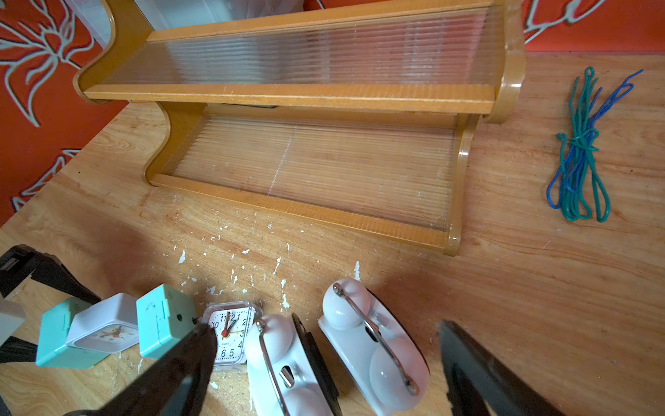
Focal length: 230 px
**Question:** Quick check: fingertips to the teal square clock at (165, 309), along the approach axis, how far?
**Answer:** 10.5 centimeters.

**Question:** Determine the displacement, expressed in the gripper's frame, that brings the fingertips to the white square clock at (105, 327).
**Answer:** 23.7 centimeters to the left, 13.4 centimeters down and 10.3 centimeters forward.

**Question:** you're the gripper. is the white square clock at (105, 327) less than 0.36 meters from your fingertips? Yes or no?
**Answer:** Yes.

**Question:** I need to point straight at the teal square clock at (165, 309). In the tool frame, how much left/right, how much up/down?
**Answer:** 16.7 centimeters to the left and 11.2 centimeters down.

